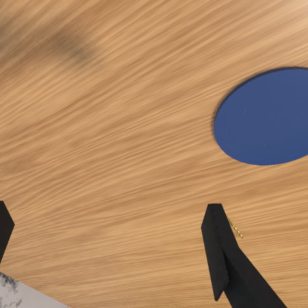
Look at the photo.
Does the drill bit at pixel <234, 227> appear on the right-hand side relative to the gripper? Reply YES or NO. YES
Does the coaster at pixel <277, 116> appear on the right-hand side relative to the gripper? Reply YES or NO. YES
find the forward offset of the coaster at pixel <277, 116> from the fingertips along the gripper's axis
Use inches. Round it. 4
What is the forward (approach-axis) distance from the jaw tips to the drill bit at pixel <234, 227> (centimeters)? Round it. 11
